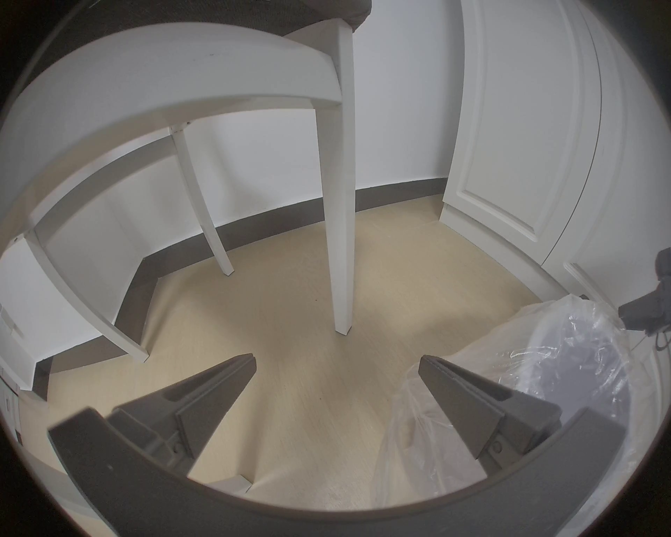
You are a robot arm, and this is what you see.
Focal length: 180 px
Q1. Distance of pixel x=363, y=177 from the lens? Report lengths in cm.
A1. 62.3 centimetres

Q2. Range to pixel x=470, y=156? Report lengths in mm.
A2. 421 millimetres

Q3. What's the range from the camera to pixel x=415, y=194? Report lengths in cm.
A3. 78.6 centimetres

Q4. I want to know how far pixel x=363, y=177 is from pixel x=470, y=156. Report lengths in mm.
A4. 374 millimetres

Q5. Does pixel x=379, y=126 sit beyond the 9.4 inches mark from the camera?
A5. Yes

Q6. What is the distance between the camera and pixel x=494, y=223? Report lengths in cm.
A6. 43.2 centimetres

